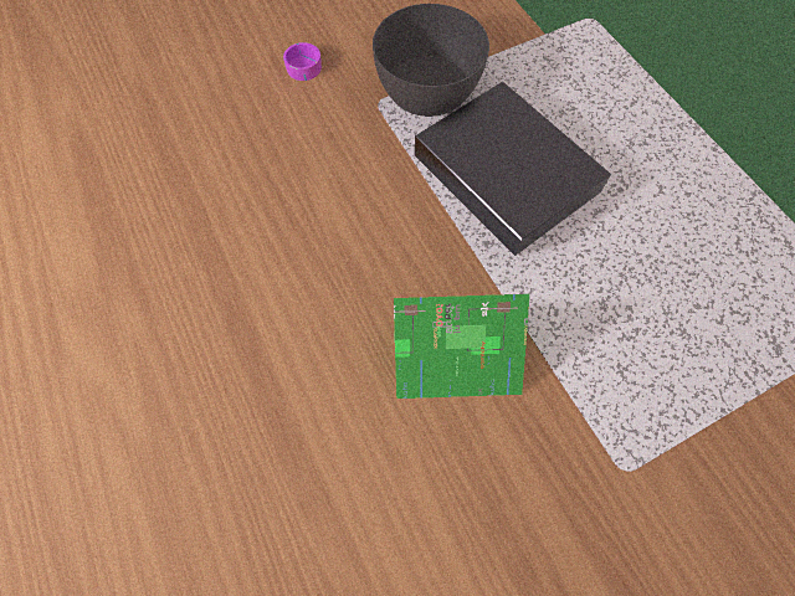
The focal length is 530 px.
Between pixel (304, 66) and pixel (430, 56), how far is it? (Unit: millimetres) 144mm.
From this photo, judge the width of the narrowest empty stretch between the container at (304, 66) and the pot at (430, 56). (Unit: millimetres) 68mm.
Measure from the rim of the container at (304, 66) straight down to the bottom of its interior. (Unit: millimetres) 14mm.
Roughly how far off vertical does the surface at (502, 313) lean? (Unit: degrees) 43°.
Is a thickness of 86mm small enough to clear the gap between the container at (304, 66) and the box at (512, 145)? Yes.
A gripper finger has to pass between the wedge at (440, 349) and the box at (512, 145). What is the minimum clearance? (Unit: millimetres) 70mm.
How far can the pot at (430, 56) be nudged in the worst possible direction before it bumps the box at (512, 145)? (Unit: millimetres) 9mm.
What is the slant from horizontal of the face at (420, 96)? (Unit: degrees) 83°.
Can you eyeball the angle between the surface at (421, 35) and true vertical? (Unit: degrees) 18°.
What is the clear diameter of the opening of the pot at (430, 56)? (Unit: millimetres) 117mm.
